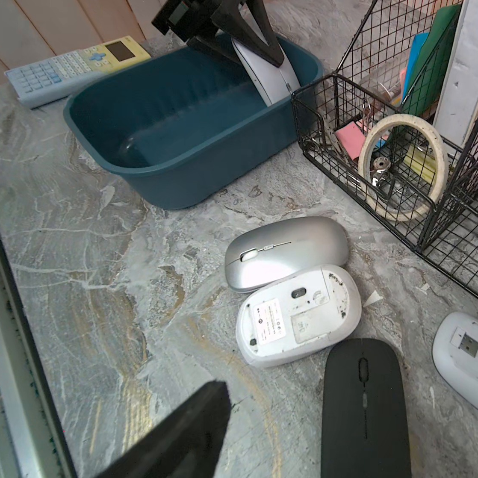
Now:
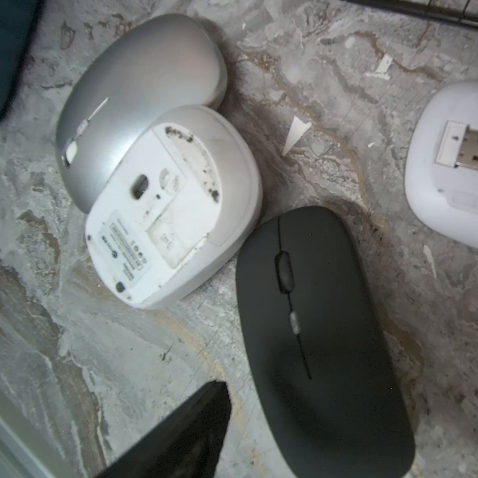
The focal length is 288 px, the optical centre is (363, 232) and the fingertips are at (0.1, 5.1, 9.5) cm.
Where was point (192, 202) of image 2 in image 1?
[328, 312]
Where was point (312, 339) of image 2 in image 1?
[372, 414]
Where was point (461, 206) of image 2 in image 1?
[459, 367]
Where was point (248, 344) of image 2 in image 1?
[326, 407]
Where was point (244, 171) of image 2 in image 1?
[358, 309]
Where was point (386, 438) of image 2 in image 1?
out of view
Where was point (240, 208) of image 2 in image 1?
[350, 326]
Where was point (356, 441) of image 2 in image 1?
out of view
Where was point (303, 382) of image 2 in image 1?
[358, 441]
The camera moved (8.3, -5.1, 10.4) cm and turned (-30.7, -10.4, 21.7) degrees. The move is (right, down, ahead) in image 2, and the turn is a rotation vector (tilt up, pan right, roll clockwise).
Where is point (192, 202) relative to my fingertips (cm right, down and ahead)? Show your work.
Same point in image 1: (328, 312)
Lens distortion: small
Corrected for the turn = (328, 312) rotated by (30.7, 10.4, -21.7) degrees = (383, 154)
Shift in x = 383 − 192 = 191 px
Pixels from centre = 383 − 363 = 20 px
Depth = (focal length × move right − pixels from centre × move ahead) ÷ shift = (288 × 8.3 − 20 × 10.4) ÷ 191 = (2390.4 − 208) ÷ 191 = 2182.4 ÷ 191 = 11.4 cm
Right of the camera = (x − centre x) × depth ÷ focal length = (192 − 363) × 11.4 ÷ 288 = -6.8 cm
Down from the camera = (y − centre y) × depth ÷ focal length = (202 − 232) × 11.4 ÷ 288 = -1.2 cm
Offset = (right, down, depth) − fingertips = (-6.8, -1.2, 11.4) − (0.1, 5.1, 9.5) = (-6.9, -6.3, 1.9) cm
Would the fingertips close on that exact spot? no
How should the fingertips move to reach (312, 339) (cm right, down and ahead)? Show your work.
Same point in image 1: (372, 414)
Lens distortion: small
Corrected for the turn = (372, 414) rotated by (30.7, 10.4, -21.7) degrees = (452, 223)
Shift in x = 452 − 312 = 140 px
Pixels from centre = 452 − 363 = 89 px
Depth = (focal length × move right − pixels from centre × move ahead) ÷ shift = (288 × 8.3 − 89 × 10.4) ÷ 140 = (2390.4 − 925.6) ÷ 140 = 1464.8 ÷ 140 = 10.5 cm
Right of the camera ≈ -1.8 cm
Down from the camera ≈ 3.6 cm
Offset = (right, down, depth) − fingertips = (-1.8, 3.6, 10.5) − (0.1, 5.1, 9.5) = (-1.9, -1.5, 1.0) cm
Would the fingertips close on that exact spot? maybe
